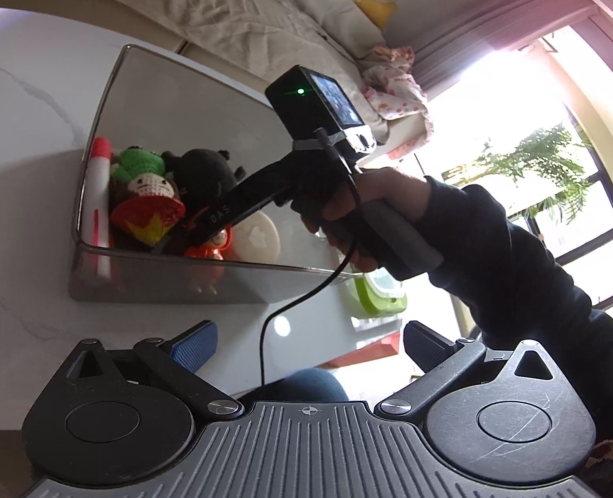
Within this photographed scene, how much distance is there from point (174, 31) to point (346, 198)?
0.887m

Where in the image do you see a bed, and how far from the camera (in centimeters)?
(269, 32), 79.1 centimeters

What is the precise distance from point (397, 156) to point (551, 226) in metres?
1.987

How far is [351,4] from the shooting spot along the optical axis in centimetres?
118.7

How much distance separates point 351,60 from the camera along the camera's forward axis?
140.3cm

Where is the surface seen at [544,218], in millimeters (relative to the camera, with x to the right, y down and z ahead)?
(2376, -311, 2217)

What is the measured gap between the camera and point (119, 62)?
183 mm

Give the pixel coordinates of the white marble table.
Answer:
[34,110]

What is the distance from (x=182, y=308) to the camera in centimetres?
29.3

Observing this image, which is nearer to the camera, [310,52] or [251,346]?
[251,346]

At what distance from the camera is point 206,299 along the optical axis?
296 mm

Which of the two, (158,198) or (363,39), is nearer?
(158,198)

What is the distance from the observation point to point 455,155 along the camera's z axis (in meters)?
2.548

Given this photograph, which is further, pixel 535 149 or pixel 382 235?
pixel 535 149

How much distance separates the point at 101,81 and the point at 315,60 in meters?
0.921

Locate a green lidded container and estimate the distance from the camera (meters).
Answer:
[381,295], 0.598 meters

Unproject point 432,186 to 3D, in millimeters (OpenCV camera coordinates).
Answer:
(105, -53, 228)

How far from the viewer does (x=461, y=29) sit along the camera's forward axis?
4.338 feet

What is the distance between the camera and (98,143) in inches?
9.33

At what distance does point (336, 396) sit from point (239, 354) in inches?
5.37
